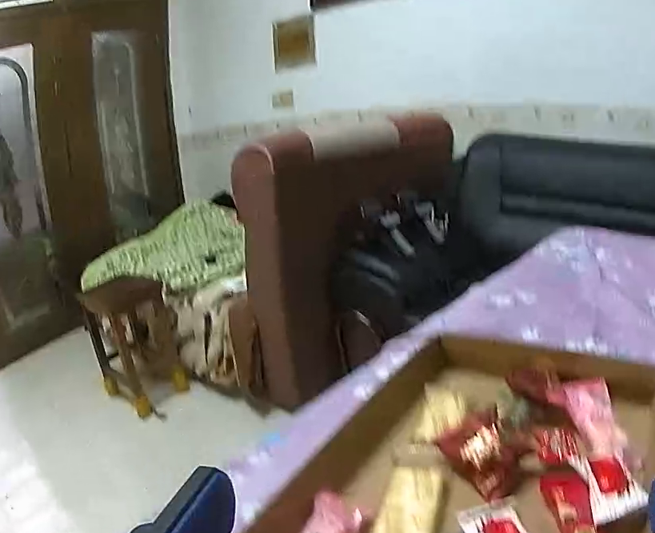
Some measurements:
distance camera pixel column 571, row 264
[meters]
0.66
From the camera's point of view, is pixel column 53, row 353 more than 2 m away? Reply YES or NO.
YES
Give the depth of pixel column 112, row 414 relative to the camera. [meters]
1.89
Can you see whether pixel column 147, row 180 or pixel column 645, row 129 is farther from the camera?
pixel column 147, row 180
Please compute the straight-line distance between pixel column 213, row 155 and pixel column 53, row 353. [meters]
1.61
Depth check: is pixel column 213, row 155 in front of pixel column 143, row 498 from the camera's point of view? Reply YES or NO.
NO
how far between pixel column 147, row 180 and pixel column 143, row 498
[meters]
2.36
